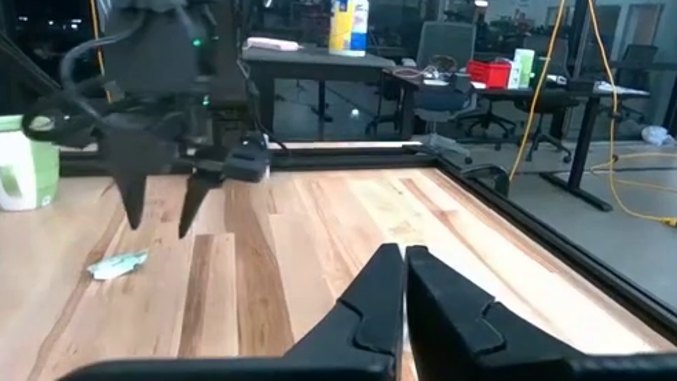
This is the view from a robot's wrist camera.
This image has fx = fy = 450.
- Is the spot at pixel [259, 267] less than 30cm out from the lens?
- No
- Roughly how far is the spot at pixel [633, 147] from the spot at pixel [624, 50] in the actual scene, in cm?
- Around 93.6cm
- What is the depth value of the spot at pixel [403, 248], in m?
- Around 0.518m
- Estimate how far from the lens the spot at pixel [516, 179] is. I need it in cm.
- Around 325.7cm
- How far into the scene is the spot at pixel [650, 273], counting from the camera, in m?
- Around 2.046m
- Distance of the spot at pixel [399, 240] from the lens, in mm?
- Around 539mm
